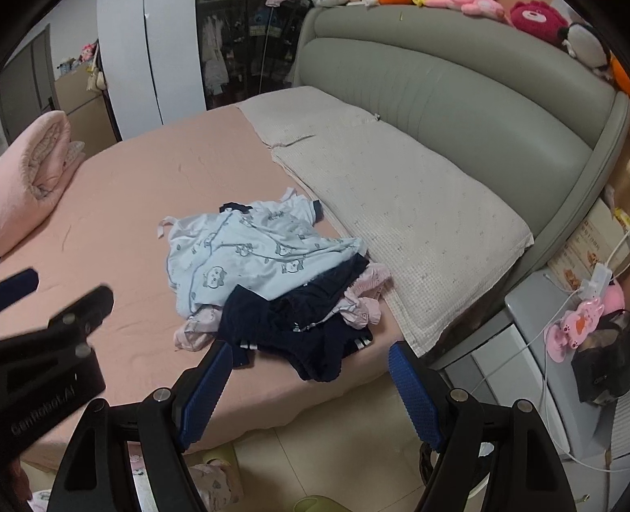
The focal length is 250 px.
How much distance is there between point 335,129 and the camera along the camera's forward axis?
2.524ft

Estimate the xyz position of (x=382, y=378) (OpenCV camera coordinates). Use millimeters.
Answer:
(230, 408, 760)

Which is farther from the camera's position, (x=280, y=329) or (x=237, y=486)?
(x=237, y=486)

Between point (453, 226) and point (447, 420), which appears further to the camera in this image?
point (453, 226)

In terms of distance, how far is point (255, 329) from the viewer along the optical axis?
0.308 meters

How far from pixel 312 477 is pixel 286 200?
800mm

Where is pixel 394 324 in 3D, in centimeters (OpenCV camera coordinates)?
(13.5, 11.3, 40.1)

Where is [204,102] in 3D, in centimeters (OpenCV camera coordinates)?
(-88.3, -127.1, 163.9)

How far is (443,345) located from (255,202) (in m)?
0.744

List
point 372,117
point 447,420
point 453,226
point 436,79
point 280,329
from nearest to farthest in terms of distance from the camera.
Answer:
point 447,420, point 280,329, point 453,226, point 436,79, point 372,117

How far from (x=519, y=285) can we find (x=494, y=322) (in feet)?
0.344

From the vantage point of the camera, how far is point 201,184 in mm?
667

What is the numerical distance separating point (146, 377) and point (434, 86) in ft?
3.261

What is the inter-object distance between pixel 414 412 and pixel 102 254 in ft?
2.411

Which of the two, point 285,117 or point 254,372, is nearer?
point 254,372

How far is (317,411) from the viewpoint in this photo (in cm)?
68.3

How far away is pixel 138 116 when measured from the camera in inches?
55.72

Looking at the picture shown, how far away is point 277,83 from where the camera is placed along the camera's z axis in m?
1.814

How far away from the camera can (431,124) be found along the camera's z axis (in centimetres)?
62.7

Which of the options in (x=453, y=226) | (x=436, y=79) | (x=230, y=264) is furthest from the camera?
(x=436, y=79)

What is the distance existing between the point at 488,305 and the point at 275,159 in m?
0.786

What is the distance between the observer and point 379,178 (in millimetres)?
588

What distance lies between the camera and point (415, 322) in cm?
39.3
